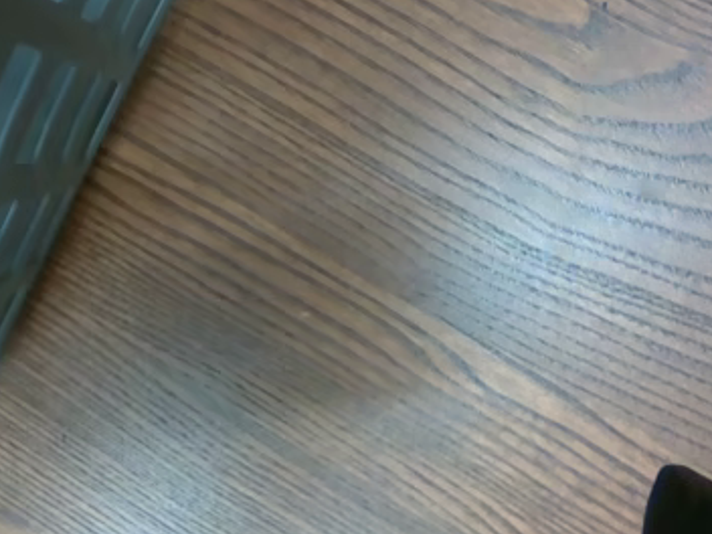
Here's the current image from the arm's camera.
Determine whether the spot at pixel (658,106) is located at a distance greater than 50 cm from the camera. no
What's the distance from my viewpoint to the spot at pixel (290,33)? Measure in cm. 23.8 cm
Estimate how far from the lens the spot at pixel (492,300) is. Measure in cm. 25.1 cm
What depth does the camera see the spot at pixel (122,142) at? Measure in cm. 24.2 cm
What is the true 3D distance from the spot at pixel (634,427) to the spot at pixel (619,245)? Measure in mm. 69 mm
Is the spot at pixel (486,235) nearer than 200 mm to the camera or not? no
